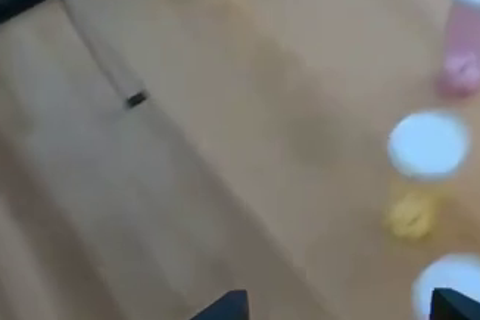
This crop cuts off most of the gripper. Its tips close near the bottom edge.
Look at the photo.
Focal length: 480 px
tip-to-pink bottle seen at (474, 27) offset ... Right by 6 centimetres / up by 6 centimetres / forward by 13 centimetres
